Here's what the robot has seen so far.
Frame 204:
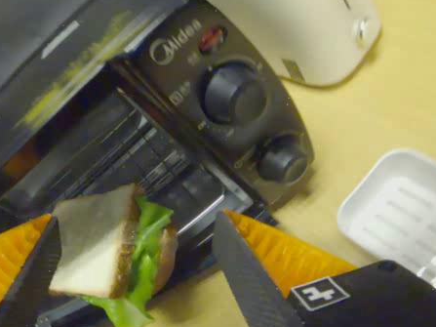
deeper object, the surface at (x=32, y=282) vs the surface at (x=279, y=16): the surface at (x=279, y=16)
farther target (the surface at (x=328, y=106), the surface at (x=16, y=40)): the surface at (x=16, y=40)
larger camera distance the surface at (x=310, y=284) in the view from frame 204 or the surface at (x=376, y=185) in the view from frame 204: the surface at (x=376, y=185) in the view from frame 204
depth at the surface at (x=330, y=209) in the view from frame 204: 9.4 in
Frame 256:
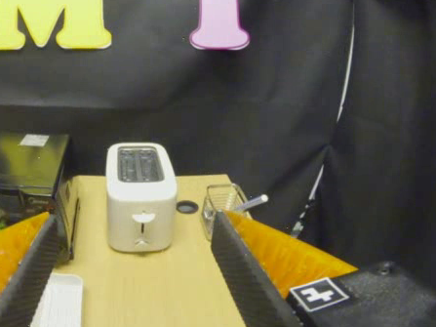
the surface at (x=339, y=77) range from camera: 37.4 in
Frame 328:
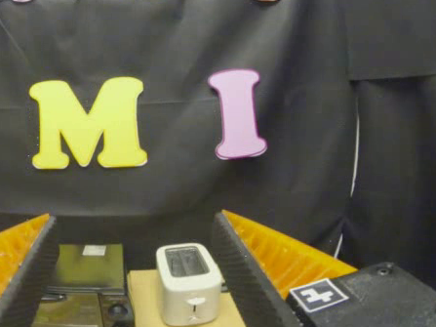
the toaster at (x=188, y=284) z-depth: 23.7 in
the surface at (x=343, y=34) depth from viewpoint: 40.9 in
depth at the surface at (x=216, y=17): 35.1 in
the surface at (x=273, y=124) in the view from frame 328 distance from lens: 39.5 in
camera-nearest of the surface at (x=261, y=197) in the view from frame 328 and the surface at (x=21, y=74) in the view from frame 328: the surface at (x=21, y=74) in the view from frame 328
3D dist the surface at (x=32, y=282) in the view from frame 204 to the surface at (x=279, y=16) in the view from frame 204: 11.0 in
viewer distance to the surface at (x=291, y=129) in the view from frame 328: 40.2 in
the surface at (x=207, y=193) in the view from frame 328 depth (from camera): 37.9 in
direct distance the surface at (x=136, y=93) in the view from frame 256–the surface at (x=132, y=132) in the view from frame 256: 4.9 in
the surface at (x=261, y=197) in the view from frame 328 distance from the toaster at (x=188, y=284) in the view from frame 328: 19.0 in
